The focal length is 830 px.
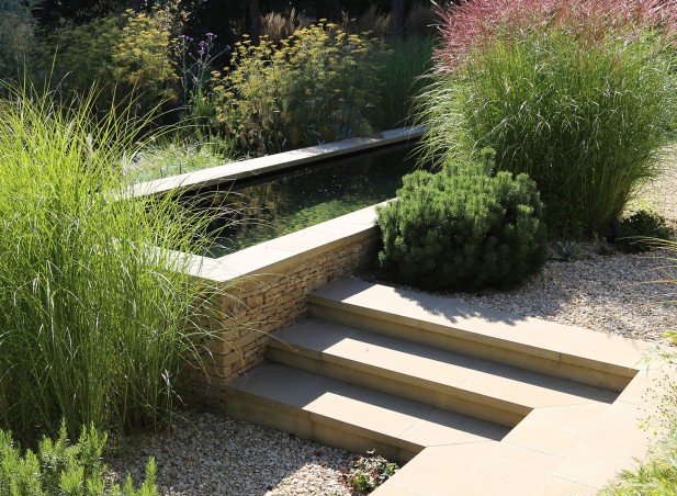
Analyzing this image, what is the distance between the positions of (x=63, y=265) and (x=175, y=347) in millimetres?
803

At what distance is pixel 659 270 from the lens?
5.17 metres

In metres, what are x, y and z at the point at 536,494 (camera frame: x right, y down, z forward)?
(0.70, 0.87, 2.95)

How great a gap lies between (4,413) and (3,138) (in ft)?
3.98

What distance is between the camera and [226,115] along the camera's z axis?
829 centimetres

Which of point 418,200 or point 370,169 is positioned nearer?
point 418,200

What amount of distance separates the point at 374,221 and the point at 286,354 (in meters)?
1.24

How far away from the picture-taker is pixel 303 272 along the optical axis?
4.66 m

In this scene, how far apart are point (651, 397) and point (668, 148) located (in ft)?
10.5

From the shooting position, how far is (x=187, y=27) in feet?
49.7

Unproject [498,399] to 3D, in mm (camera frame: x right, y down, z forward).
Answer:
(739, 700, 3843)

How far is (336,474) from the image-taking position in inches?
145

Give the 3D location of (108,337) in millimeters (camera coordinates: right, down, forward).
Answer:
(-987, 383, 3552)

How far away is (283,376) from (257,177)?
3.14 meters

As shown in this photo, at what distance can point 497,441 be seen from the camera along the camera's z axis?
3.74 metres

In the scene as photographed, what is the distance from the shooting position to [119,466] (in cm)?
363

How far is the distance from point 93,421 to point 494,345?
6.44ft

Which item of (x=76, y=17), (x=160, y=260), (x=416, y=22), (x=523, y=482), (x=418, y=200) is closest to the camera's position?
(x=523, y=482)

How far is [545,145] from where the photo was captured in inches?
220

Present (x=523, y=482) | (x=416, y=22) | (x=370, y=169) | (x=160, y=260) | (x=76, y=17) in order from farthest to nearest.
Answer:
1. (x=76, y=17)
2. (x=416, y=22)
3. (x=370, y=169)
4. (x=160, y=260)
5. (x=523, y=482)

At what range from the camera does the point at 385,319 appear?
452 centimetres

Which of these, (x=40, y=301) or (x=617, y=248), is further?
(x=617, y=248)

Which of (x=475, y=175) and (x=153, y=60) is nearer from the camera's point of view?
(x=475, y=175)
